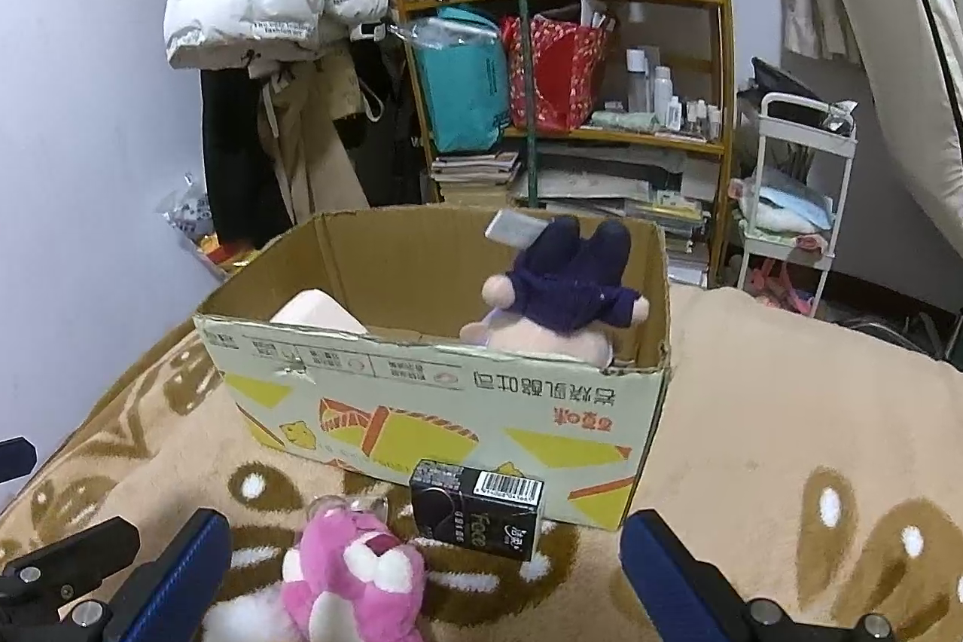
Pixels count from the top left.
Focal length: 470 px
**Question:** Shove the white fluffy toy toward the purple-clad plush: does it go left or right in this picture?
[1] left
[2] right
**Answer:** [2]

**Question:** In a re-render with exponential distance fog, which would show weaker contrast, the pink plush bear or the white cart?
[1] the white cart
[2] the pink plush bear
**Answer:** [1]

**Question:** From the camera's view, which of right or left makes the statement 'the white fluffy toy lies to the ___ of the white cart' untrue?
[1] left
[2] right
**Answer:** [2]

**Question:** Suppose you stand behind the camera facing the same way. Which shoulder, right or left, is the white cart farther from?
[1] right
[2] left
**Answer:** [2]

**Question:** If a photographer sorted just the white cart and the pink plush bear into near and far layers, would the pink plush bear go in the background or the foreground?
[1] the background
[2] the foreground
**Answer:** [2]

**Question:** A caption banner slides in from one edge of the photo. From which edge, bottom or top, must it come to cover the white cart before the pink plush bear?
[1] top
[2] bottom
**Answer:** [1]

